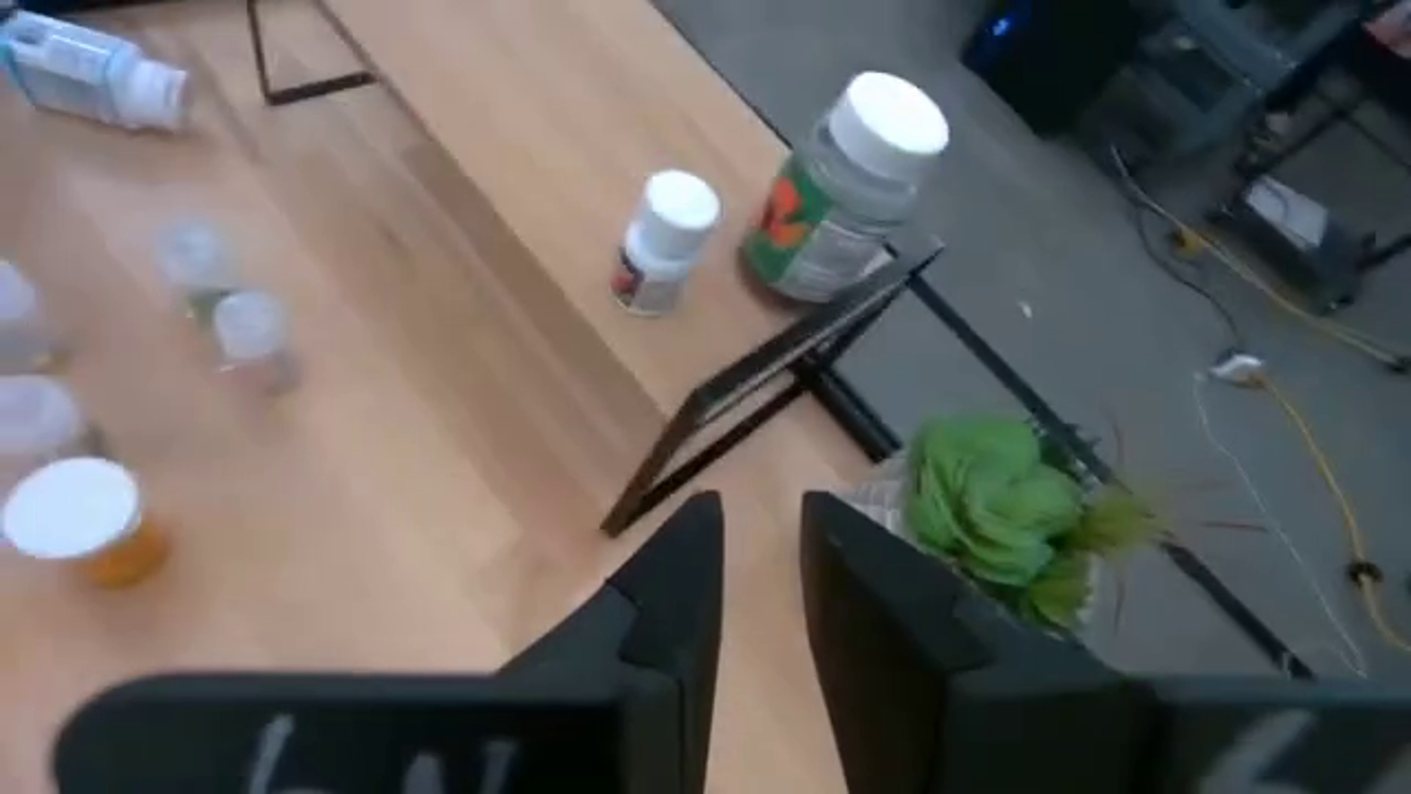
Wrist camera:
The white cap at column 889, row 129 is at a depth of 30cm.
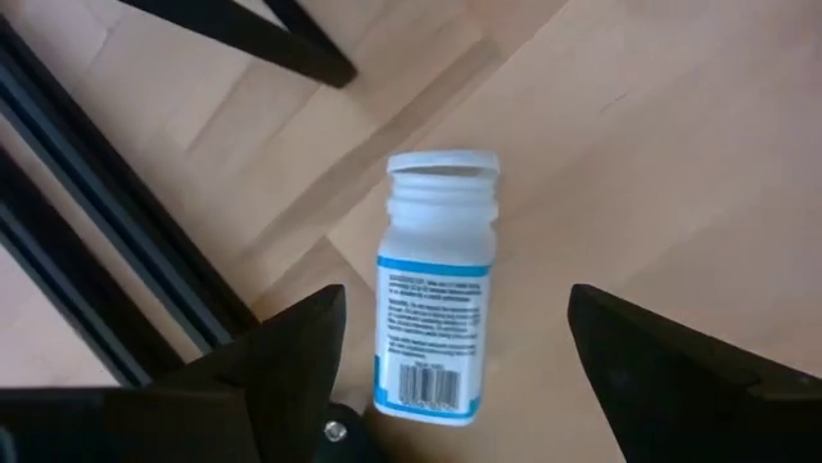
The small white bottle at column 438, row 246 is at a depth of 11cm.
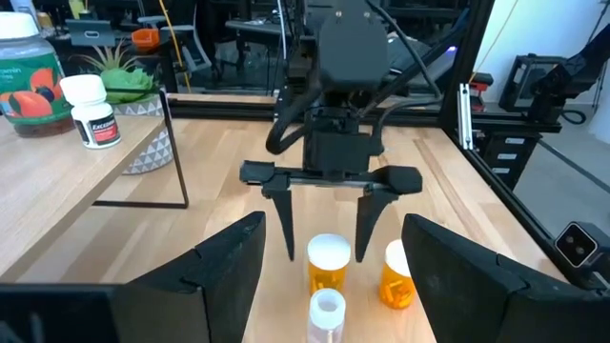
The white cap at column 329, row 249 is at a depth of 33cm.
